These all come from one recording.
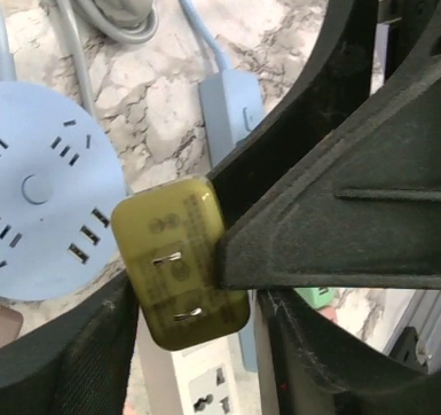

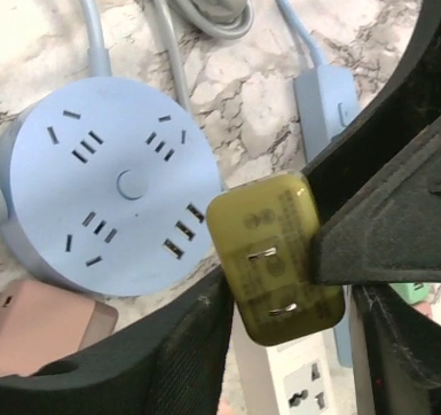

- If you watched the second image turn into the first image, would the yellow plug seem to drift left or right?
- Left
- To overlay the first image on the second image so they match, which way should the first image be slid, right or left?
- Right
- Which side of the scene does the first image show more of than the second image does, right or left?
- Right
